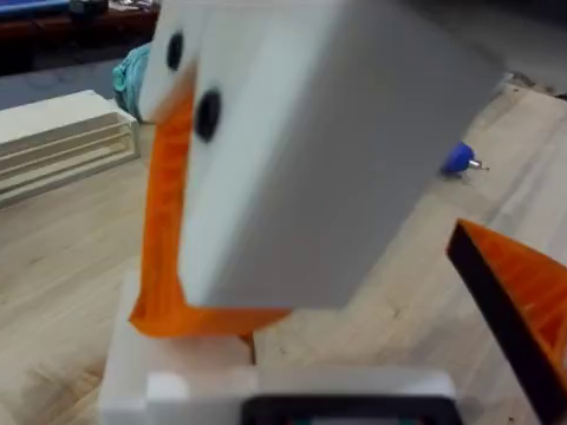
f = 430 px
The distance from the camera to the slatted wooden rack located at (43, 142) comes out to 45.7 centimeters.
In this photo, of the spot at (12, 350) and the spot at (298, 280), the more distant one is the spot at (12, 350).
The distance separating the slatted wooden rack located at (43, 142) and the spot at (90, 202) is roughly 8.9 centimeters.
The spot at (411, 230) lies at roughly 47.8 centimeters from the camera.
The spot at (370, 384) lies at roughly 9.5 centimeters from the camera.
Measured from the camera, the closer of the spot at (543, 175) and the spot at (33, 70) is the spot at (543, 175).
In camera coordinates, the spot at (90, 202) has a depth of 44.9 centimeters.
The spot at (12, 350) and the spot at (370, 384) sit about 30.8 centimeters from each other.
